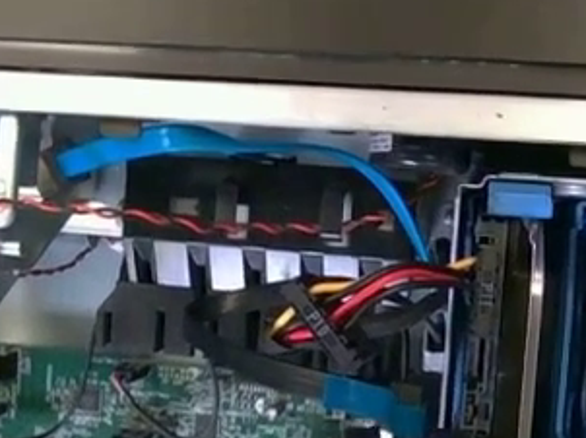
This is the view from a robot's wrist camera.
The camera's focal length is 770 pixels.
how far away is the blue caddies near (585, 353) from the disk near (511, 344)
Approximately 4.0 centimetres.
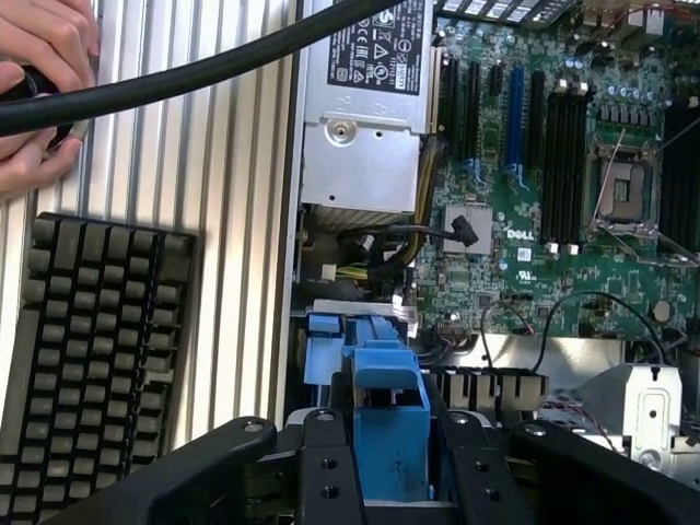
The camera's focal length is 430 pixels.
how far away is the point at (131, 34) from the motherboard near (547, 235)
Approximately 41.0 centimetres.
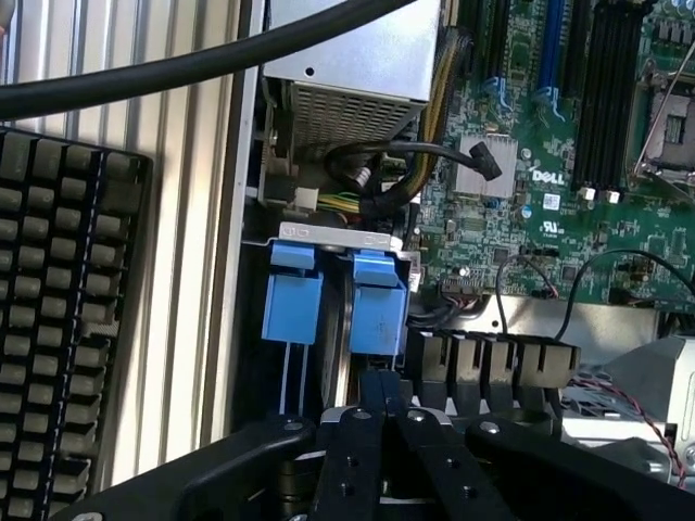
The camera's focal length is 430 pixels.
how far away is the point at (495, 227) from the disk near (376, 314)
Approximately 18.6 centimetres.
